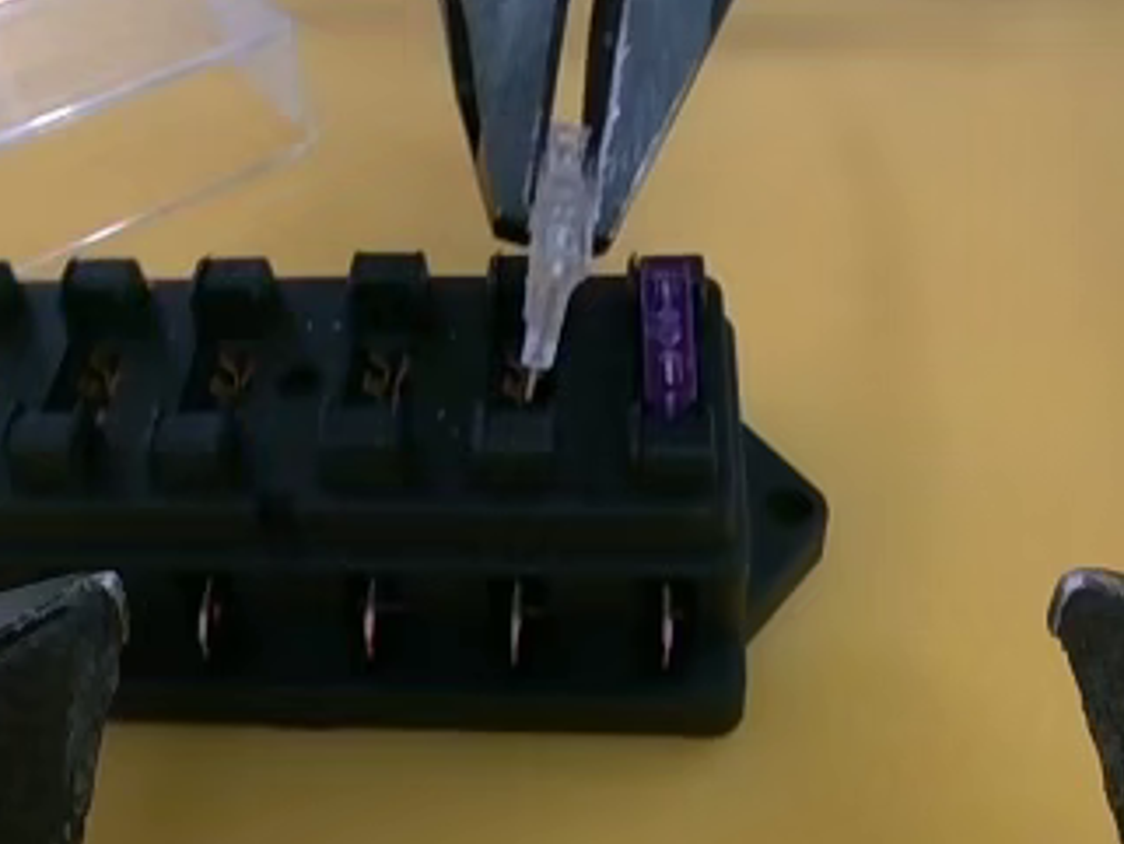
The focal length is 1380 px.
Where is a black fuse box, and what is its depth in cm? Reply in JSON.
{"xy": [362, 527], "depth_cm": 14.1}
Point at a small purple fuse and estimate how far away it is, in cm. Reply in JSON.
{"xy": [663, 278], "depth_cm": 14.0}
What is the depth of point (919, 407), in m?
0.18
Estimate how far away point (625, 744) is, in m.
0.16
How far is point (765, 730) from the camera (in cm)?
15.7
